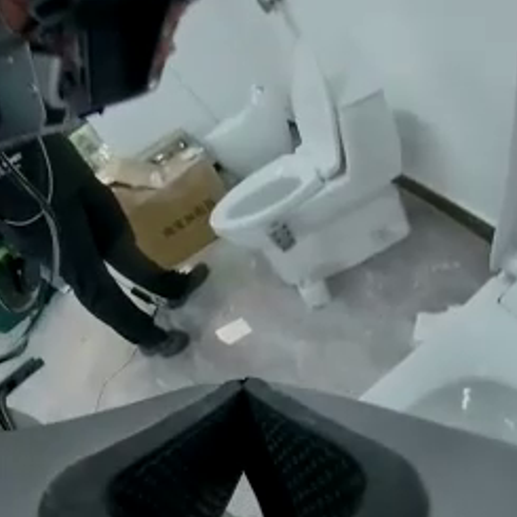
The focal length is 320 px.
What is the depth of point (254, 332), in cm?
121.7
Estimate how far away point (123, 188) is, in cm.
167.1
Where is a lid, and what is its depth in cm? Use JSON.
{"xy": [313, 104], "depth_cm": 100.8}
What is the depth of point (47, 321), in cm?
219.1
